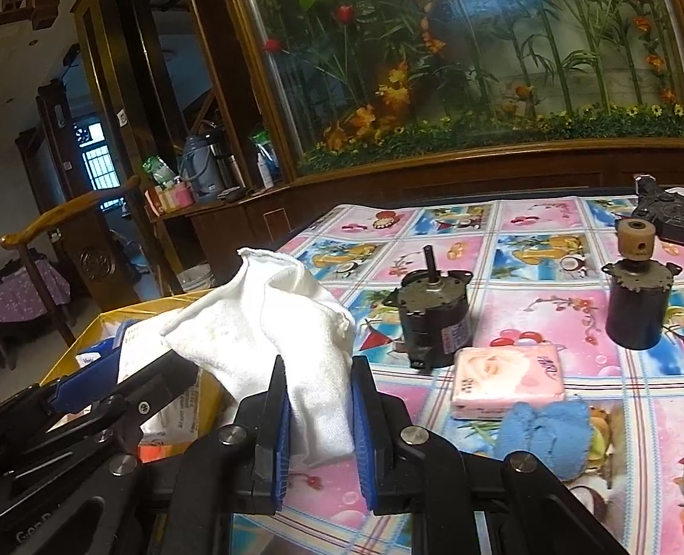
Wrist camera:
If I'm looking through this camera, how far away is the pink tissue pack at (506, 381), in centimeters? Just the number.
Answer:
21.2
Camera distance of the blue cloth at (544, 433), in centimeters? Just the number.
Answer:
14.9
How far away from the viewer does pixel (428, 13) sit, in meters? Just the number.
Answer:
1.032
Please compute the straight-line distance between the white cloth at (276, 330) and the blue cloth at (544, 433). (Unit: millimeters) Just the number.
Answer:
142
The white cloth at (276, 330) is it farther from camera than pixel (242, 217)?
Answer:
No
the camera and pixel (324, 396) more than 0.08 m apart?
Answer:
Yes
